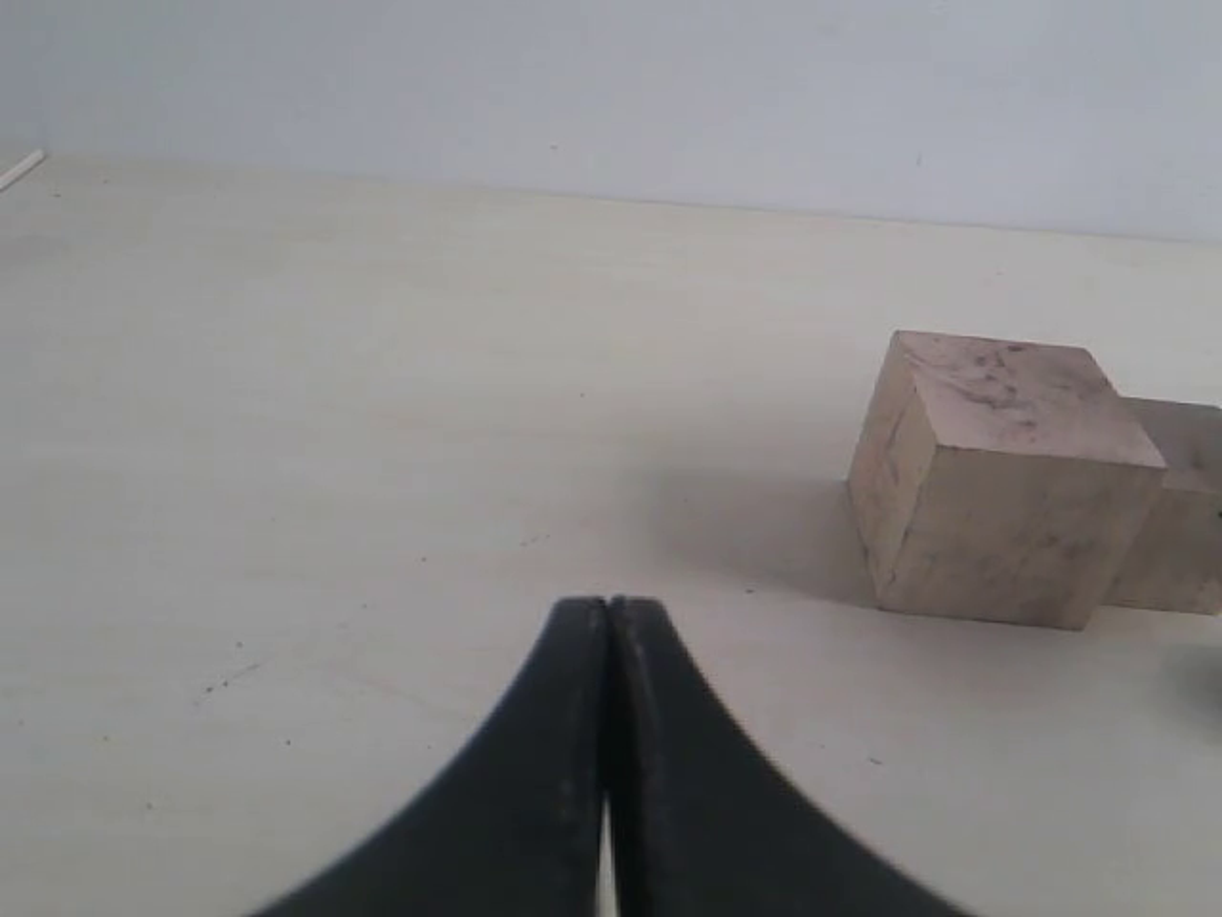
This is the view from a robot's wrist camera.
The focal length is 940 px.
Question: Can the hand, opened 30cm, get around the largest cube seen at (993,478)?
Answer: Yes

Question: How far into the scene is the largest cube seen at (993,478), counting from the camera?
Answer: 31.6cm

